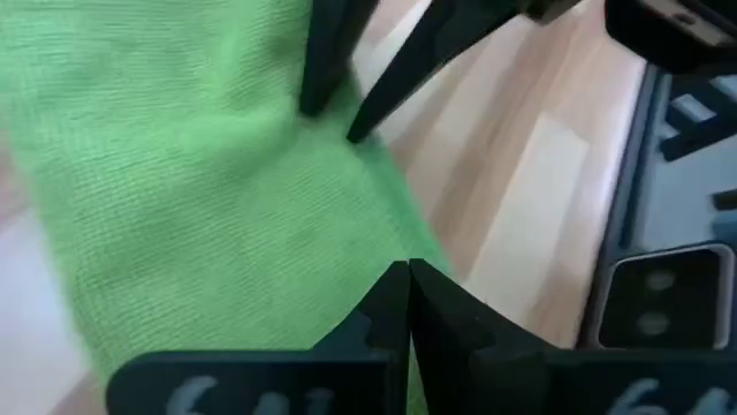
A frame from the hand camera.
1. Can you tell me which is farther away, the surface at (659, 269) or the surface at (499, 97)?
The surface at (499, 97).
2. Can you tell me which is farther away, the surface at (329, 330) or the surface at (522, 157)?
The surface at (522, 157).
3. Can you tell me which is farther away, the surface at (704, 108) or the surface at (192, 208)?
The surface at (704, 108).
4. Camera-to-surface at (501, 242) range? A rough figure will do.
6 inches.
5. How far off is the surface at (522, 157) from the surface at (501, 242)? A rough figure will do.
2 inches.
